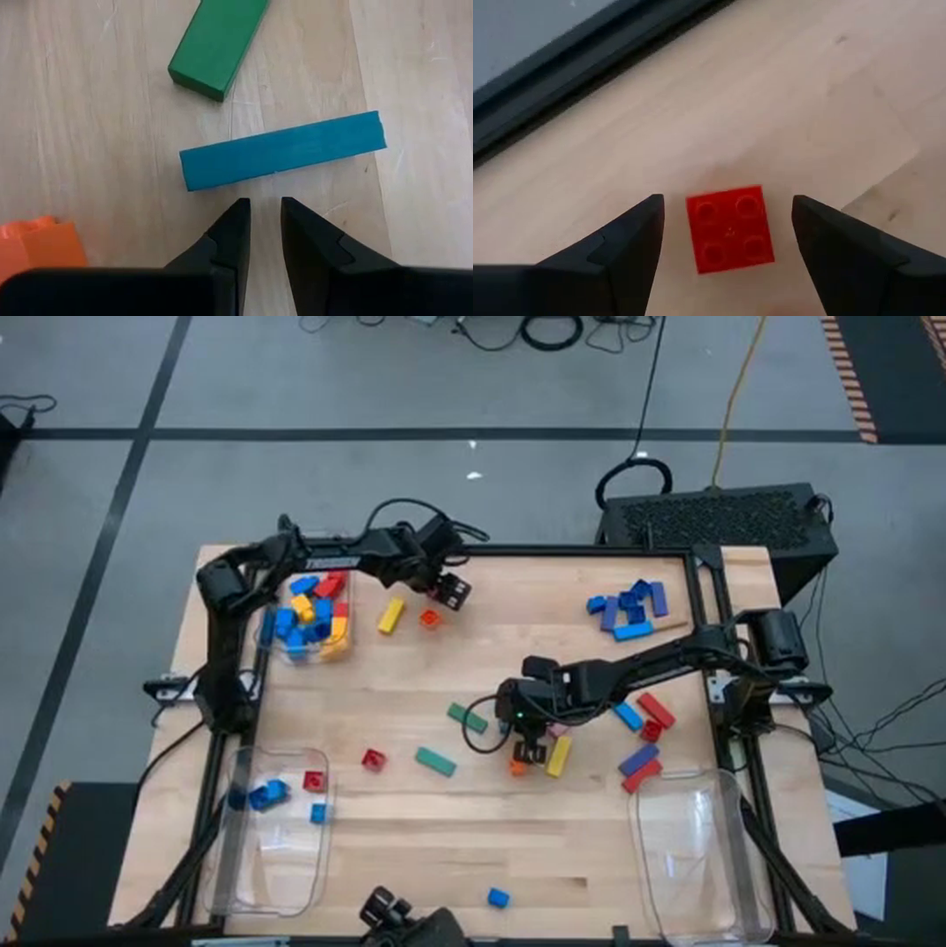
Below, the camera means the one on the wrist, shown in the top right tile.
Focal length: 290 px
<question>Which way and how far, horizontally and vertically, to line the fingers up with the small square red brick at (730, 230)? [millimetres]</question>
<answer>Right: 1 millimeter, then down: 6 millimeters</answer>
